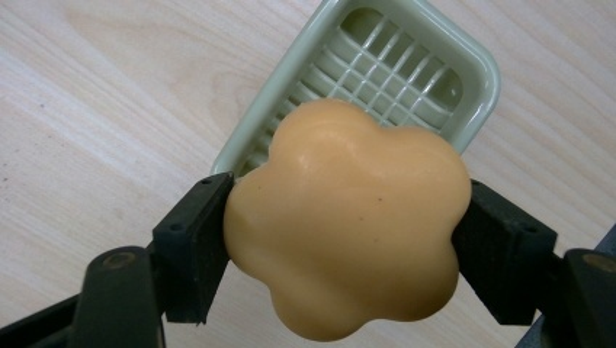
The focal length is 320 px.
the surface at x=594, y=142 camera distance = 17.5 centimeters
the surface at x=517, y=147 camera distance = 17.4 centimeters
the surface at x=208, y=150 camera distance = 16.6 centimeters
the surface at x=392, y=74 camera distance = 15.1 centimeters
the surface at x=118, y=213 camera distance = 16.8 centimeters
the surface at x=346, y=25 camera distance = 14.6 centimeters
